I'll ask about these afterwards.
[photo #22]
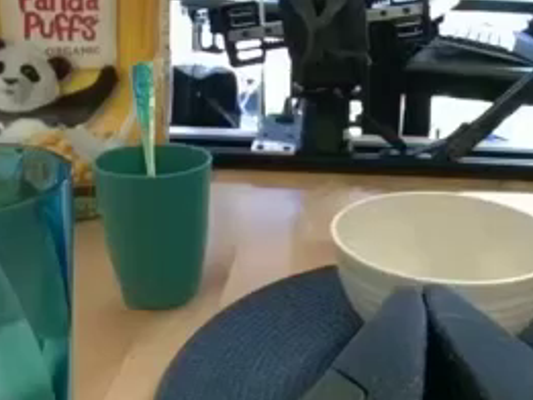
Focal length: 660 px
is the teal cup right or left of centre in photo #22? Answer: Left.
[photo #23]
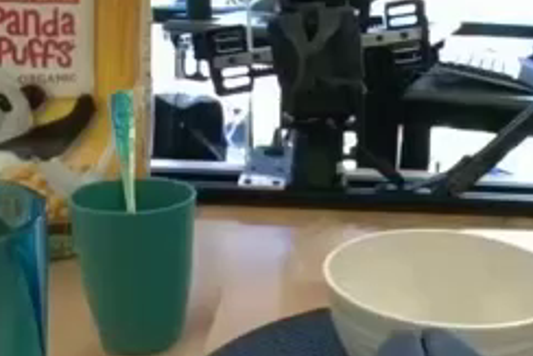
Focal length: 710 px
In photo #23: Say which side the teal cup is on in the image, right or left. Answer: Left.
